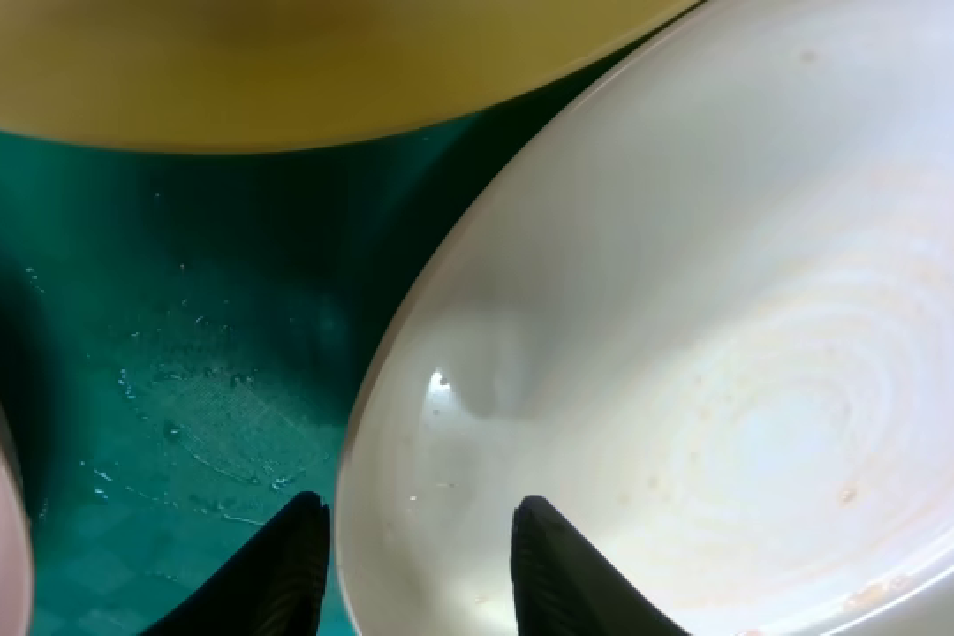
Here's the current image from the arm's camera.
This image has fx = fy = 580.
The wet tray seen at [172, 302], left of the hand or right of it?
left
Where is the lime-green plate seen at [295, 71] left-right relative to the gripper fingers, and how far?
left: 1.6 centimeters
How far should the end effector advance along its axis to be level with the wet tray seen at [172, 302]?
roughly 1.5 centimeters
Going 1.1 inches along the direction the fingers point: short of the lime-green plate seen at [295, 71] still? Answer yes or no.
no
